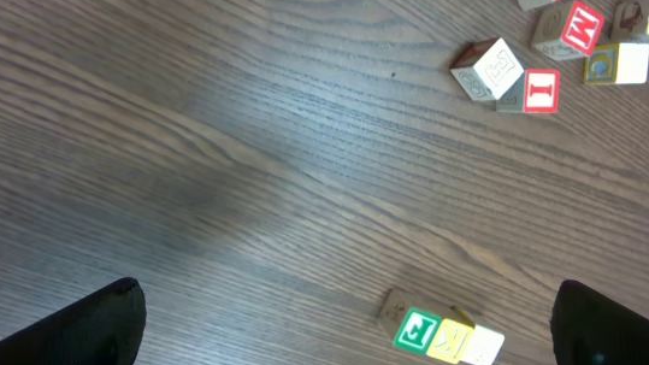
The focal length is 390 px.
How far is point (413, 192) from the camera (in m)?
0.29
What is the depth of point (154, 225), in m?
0.24
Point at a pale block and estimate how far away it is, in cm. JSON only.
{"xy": [645, 23], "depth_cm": 29.5}
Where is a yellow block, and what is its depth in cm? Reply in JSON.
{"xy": [453, 335], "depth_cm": 28.1}
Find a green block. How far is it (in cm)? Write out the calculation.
Location: (420, 323)
Edges: (408, 350), (426, 312)
Size in pixels = √((426 - 408)² + (350 - 312)²) = 42 px
Actual size ≈ 3.0 cm
Distance from the camera = focal length × actual size / size in pixels = 390 × 3.0 / 42 = 27.9 cm
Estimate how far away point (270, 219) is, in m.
0.26
